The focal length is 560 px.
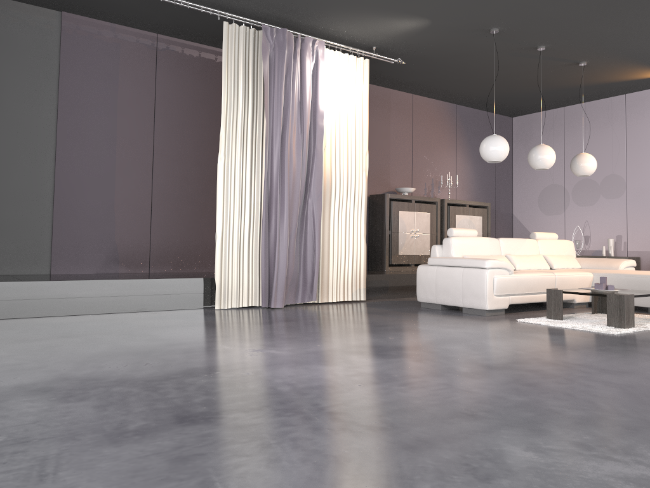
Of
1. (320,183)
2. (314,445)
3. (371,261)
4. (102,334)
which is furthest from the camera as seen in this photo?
(371,261)

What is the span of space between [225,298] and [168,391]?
309 centimetres

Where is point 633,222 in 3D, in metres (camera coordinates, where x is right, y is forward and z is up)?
(4.56, 8.32, -0.09)

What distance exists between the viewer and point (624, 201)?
8432 mm

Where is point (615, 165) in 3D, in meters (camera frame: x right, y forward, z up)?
(4.42, 8.57, 0.77)

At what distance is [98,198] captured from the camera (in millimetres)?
5944

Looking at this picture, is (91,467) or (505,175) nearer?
(91,467)

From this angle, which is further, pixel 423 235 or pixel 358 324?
pixel 423 235

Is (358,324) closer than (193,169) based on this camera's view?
Yes

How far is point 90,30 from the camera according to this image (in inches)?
234

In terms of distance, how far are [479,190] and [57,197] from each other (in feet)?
21.5

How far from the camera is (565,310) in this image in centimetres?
593

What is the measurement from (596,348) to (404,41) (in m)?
4.13

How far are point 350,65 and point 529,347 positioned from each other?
13.2 ft

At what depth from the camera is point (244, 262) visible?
564 centimetres

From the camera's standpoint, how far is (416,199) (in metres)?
8.11

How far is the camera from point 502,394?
7.99ft

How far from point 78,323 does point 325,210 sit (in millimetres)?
2811

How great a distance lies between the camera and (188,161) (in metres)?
6.53

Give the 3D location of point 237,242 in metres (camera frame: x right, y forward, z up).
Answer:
(-0.87, 5.58, -0.26)

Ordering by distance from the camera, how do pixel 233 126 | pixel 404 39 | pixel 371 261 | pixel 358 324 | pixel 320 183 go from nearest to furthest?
1. pixel 358 324
2. pixel 233 126
3. pixel 320 183
4. pixel 404 39
5. pixel 371 261

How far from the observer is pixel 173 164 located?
643 cm

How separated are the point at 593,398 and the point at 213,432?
160 centimetres
